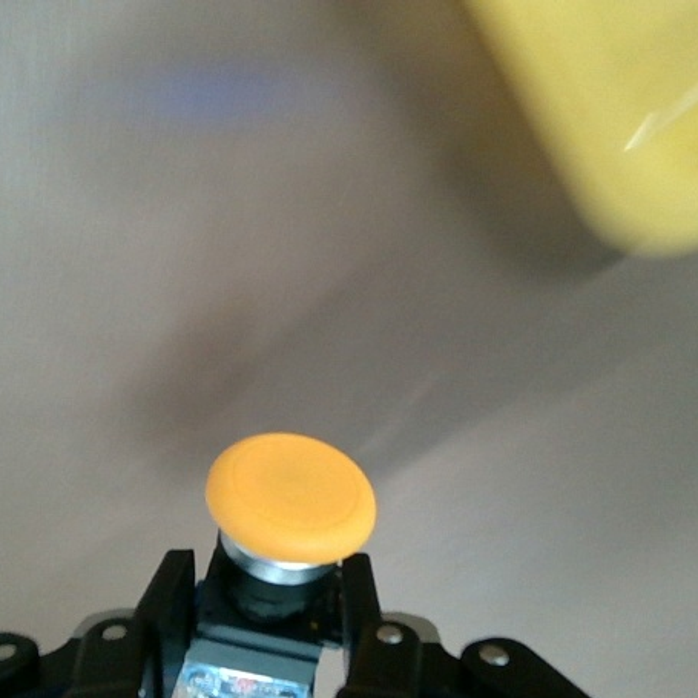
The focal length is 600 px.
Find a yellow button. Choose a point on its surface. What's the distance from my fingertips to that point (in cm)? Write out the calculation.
Where the fingertips would meet: pixel (271, 586), depth ≈ 16.4 cm
Yellow button: pixel (287, 494), depth ≈ 13.0 cm
Ahead = object depth - fingertip depth = 13.0 - 16.4 = -3.4 cm
Right of the fingertips ≈ 0.6 cm
Down from the fingertips ≈ -3.3 cm
Distance = sqrt(ahead^2 + right^2 + down^2) = sqrt((-3.4)^2 + 0.6^2 + (-3.3)^2) = 4.8 cm
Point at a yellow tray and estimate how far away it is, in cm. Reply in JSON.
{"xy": [660, 103], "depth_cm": 16.4}
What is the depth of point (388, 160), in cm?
16.0
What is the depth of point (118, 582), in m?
0.213
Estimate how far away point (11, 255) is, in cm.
15.5
